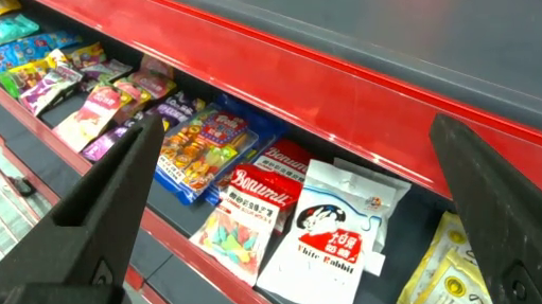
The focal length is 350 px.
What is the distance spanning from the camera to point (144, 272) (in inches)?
37.75

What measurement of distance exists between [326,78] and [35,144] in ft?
4.455

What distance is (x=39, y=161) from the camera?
1197mm

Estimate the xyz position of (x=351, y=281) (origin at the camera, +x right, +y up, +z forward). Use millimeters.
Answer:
(113, -178, 499)

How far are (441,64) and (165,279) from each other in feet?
3.086

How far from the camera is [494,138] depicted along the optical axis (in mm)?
144

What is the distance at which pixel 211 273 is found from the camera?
0.553 meters

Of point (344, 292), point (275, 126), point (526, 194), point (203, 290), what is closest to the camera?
point (526, 194)

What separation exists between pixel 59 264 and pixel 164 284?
3.139ft

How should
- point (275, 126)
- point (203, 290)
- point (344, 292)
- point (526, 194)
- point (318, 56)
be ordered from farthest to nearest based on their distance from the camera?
point (203, 290)
point (275, 126)
point (344, 292)
point (318, 56)
point (526, 194)

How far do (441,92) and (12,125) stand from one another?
5.024 feet

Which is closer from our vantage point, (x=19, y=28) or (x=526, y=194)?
(x=526, y=194)

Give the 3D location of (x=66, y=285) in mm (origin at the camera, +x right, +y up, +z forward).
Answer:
(-38, -25, 68)

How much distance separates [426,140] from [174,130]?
0.613 metres

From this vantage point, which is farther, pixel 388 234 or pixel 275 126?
pixel 275 126

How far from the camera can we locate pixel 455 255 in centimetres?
52.4

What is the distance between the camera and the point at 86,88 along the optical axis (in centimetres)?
84.7

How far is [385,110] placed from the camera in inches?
6.45

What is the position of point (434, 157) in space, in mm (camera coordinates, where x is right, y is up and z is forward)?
(73, -2, 157)

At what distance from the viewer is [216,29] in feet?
0.685

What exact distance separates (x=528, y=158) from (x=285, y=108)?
0.110 m

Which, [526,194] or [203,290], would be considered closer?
[526,194]

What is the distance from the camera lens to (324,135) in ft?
0.604
